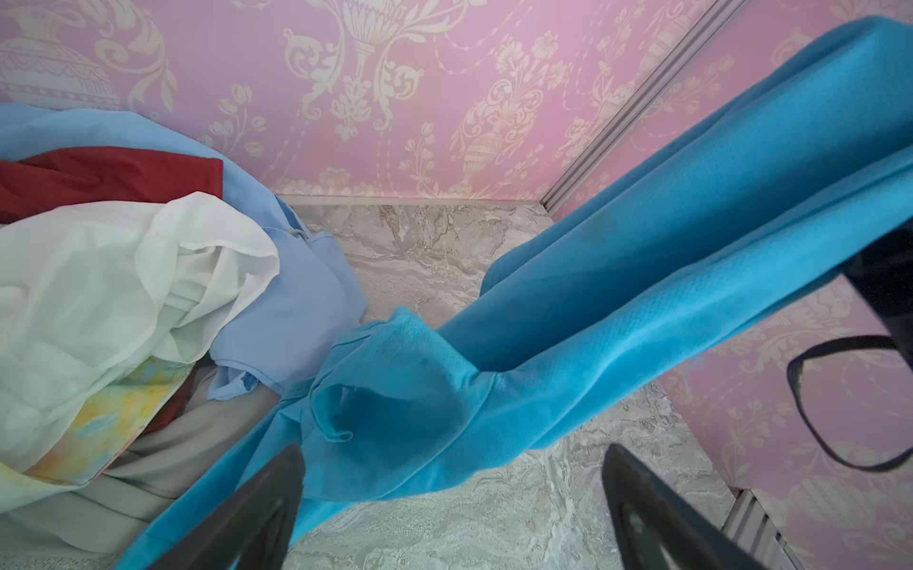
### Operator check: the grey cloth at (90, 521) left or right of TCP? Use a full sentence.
Measured against the claw, the grey cloth at (90, 521) lies left.

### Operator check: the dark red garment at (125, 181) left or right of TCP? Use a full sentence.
Measured against the claw, the dark red garment at (125, 181) lies left.

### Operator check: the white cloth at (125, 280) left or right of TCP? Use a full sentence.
Measured against the claw, the white cloth at (125, 280) lies left.

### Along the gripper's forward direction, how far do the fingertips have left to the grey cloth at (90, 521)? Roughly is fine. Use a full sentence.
Along the gripper's pointing direction, the grey cloth at (90, 521) lies ahead of the fingertips by 3 inches.

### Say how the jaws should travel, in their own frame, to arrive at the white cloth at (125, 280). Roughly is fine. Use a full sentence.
The gripper should go 10 inches to the left, 1 inch down and 7 inches forward.

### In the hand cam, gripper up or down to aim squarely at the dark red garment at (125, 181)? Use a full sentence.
In the camera picture, the vertical way to aim at the dark red garment at (125, 181) is up.

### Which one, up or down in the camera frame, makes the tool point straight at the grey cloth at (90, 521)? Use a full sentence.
Seen from the hand camera, aiming at the grey cloth at (90, 521) calls for a shift down.

